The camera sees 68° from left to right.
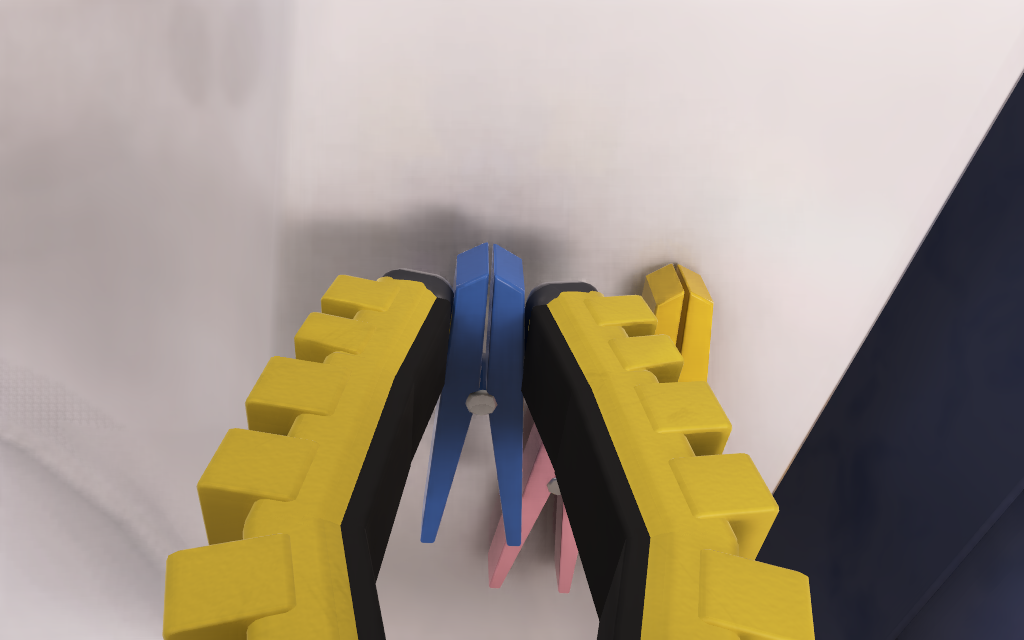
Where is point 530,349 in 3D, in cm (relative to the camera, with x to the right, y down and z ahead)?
(0.3, 0.5, 12.7)

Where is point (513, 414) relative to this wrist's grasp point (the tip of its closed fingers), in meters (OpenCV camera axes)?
(0.004, 0.007, 0.015)

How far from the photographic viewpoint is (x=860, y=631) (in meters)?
0.265

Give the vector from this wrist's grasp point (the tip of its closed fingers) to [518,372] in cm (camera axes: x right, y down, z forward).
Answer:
(0.5, -0.1, 1.0)

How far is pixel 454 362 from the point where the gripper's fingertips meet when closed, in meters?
0.011

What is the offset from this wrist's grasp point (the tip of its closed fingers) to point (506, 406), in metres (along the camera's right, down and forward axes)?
(0.003, 0.005, 0.014)

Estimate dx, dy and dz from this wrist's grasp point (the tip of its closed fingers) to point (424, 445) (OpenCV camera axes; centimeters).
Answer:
(-1.7, 1.9, 5.7)

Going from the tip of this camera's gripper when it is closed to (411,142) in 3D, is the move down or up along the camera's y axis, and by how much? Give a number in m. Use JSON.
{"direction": "up", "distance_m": 0.042}

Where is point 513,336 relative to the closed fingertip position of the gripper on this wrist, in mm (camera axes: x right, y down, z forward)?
(4, -8, 5)

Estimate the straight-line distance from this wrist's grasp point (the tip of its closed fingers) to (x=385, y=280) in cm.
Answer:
2.3

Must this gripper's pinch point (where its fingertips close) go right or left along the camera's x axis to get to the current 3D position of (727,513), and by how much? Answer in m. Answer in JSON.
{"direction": "right", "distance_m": 0.030}

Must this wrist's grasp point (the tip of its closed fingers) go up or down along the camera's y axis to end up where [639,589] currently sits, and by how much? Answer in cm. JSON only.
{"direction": "down", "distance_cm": 1.9}

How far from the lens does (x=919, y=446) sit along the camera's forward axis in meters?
0.251

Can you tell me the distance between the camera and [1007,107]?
236 millimetres

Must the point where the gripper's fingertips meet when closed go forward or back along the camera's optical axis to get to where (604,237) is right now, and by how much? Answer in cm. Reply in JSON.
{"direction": "forward", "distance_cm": 2.7}

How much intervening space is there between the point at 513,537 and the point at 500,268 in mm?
63

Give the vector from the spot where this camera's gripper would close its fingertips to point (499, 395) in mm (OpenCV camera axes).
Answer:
(2, 3, 13)

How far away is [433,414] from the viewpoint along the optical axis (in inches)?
6.84
